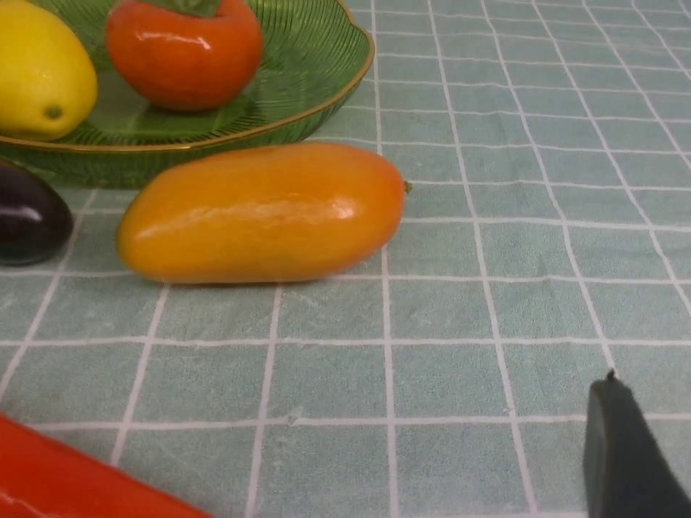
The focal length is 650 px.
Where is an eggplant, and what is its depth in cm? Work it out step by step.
Location: (14, 220)
Edges: (14, 165), (14, 265)
Size in pixels = 265 − 165 = 100 px
True size ≈ 4.3 cm
Distance from the camera = focal length × true size ÷ size in pixels = 650 × 4.3 ÷ 100 = 27.9 cm
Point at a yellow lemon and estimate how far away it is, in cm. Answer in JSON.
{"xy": [24, 65], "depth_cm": 32.0}
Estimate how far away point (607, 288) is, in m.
0.311
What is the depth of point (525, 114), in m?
0.428
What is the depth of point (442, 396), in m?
0.257
